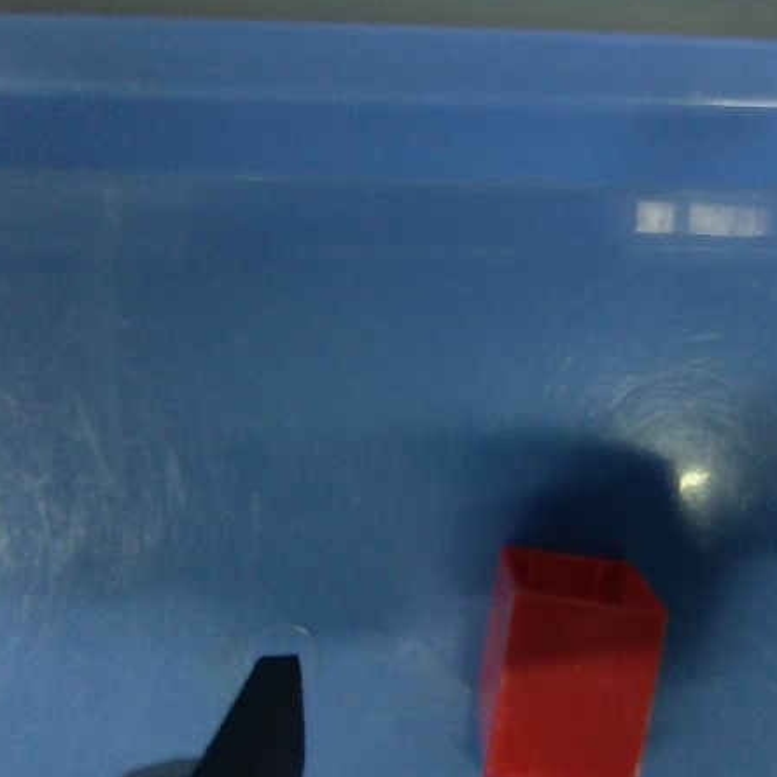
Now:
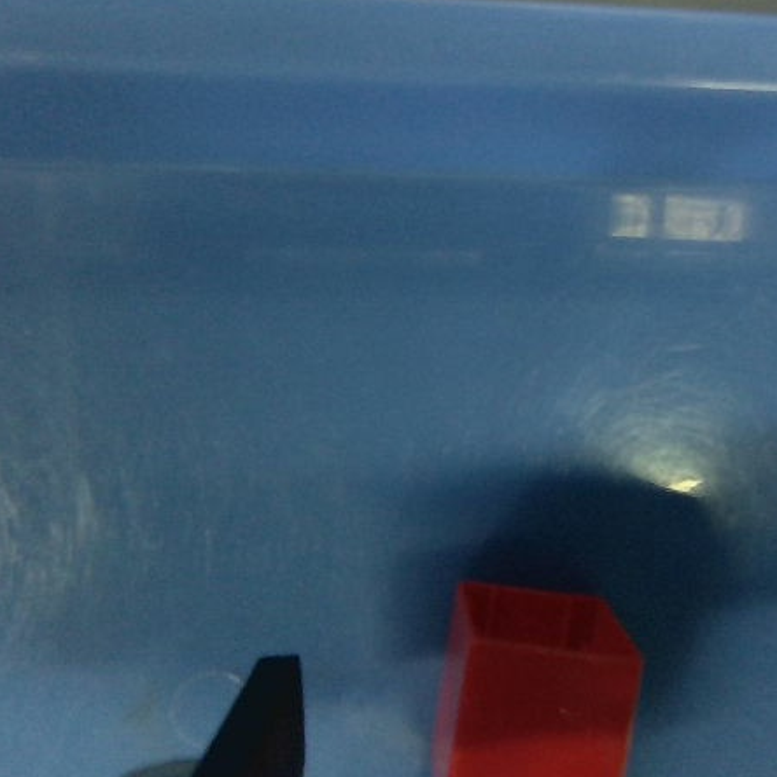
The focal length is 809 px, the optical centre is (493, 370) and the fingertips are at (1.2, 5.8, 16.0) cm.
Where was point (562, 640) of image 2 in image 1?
[595, 595]
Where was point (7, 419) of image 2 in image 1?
[104, 398]
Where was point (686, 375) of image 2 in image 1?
[708, 362]
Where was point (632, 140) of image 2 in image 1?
[651, 150]
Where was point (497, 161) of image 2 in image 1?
[531, 168]
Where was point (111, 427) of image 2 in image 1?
[193, 406]
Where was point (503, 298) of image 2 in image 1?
[537, 290]
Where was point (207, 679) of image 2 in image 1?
[280, 631]
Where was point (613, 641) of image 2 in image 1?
[641, 597]
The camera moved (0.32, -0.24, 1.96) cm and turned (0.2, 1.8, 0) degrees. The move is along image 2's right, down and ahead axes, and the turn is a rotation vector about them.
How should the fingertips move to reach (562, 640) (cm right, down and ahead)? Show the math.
Same point in image 1: (595, 595)
Lens distortion: small
Without the rotation = (595, 595) rotated by (-0.2, -1.8, 0) degrees = (569, 597)
Parallax in y = 597 - 640 = -43 px
Pixels from centre = 597 - 370 = 227 px
Depth = (focal length * move down - pixels from centre * move ahead) / parallax = (809 * (-0.24) - 227 * 1.96) / (-43) = (-194.16 - 444.92) / (-43) = -639.08 / (-43) = 14.9 cm
Right of the camera = (x - centre x) * depth / focal length = (562 - 493) * 14.9 / 809 = 1.3 cm
Down from the camera = (y - centre y) * depth / focal length = (640 - 370) * 14.9 / 809 = 5.0 cm
From the fingertips = (right, down, depth) - fingertips = (1.3, 5.0, 14.9) - (1.2, 5.8, 16.0) = (0.1, -0.8, -1.1) cm
Between the fingers? yes
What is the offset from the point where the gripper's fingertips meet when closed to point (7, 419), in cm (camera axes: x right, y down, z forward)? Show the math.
Same point in image 1: (104, 398)
Lens distortion: small
Without the rotation = (104, 398) rotated by (-0.2, -1.8, 0) degrees = (72, 401)
Parallax in x = 72 - 7 = 65 px
Pixels from centre = 72 - 493 = -421 px
Depth = (focal length * move right - pixels from centre * move ahead) / parallax = (809 * 0.32 - (-421) * 1.96) / 65 = (258.88 - (-825.16)) / 65 = 1084.04 / 65 = 16.7 cm
Right of the camera = (x - centre x) * depth / focal length = (7 - 493) * 16.7 / 809 = -10.0 cm
Down from the camera = (y - centre y) * depth / focal length = (419 - 370) * 16.7 / 809 = 1.0 cm
From the fingertips = (right, down, depth) - fingertips = (-10.0, 1.0, 16.7) - (1.2, 5.8, 16.0) = (-11.2, -4.8, 0.7) cm
Between the fingers? no
